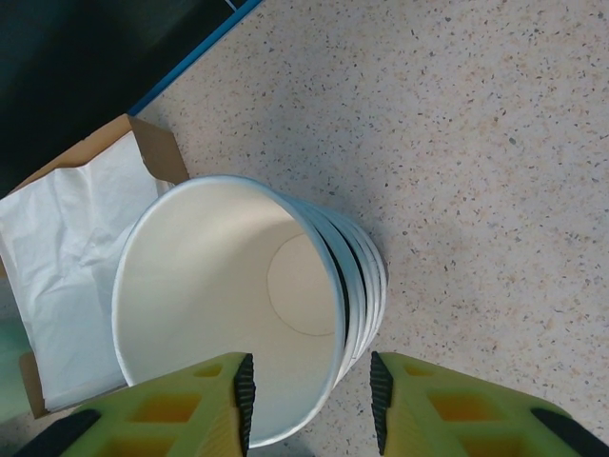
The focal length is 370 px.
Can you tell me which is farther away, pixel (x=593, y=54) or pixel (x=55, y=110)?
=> Pixel (x=55, y=110) is deeper.
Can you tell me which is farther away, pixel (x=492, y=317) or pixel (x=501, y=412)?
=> Pixel (x=492, y=317) is deeper.
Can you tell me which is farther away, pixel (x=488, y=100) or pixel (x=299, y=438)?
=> Pixel (x=299, y=438) is deeper.
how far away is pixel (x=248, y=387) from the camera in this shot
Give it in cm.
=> 9.0 cm from the camera.
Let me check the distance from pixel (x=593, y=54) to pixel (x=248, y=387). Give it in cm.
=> roughly 30.3 cm
